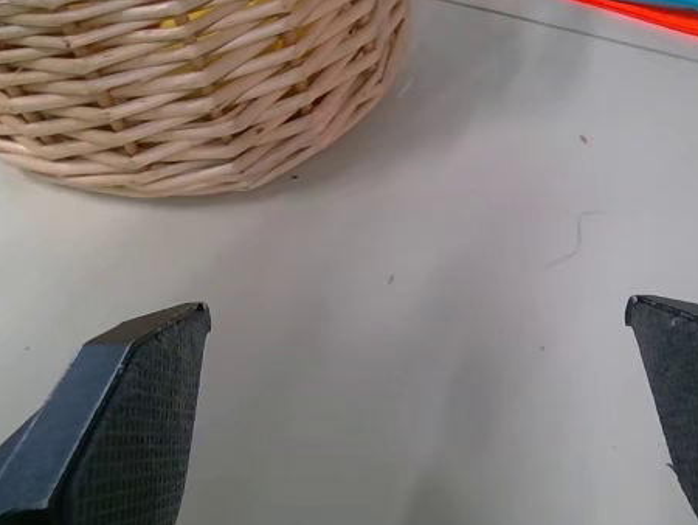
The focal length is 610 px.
the surface at x=636, y=84 distance from lens = 11.4 in
the surface at x=270, y=34 range from camera = 7.5 in
the surface at x=380, y=471 distance to camera = 5.9 in
the surface at x=270, y=34 → the surface at x=149, y=519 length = 6.2 in
proximity winner the surface at x=149, y=519 vs the surface at x=405, y=250 = The surface at x=149, y=519
estimated 3D distance, the surface at x=59, y=445 to the surface at x=405, y=250 = 6.2 in
